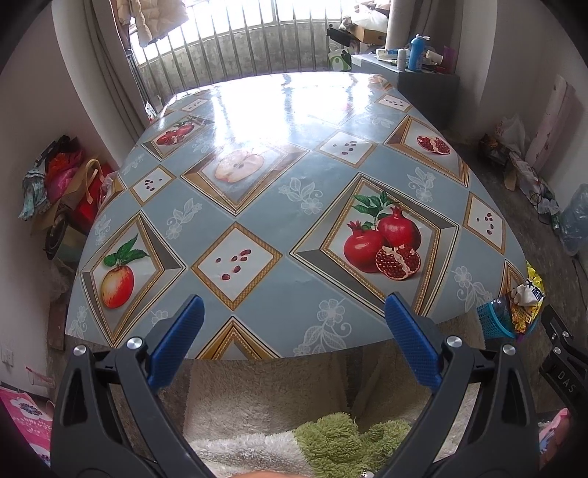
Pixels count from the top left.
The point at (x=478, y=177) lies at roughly 87.2 cm from the camera.
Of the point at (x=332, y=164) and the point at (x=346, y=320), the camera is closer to the point at (x=346, y=320).
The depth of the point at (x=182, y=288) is 19.5 cm.
